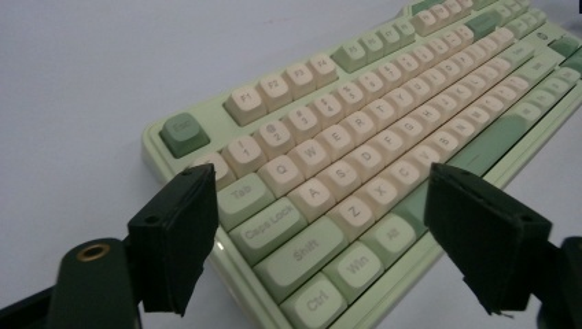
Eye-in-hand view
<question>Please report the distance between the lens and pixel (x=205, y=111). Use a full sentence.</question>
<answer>Pixel (x=205, y=111) is at a depth of 6.5 inches.</answer>
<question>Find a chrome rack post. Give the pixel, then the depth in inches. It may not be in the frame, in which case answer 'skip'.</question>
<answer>skip</answer>
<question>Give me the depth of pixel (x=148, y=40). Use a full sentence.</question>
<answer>From the lens, pixel (x=148, y=40) is about 9.6 inches away.</answer>
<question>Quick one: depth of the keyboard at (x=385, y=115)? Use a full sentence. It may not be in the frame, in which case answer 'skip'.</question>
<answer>The range from the camera to the keyboard at (x=385, y=115) is 7.0 inches.</answer>
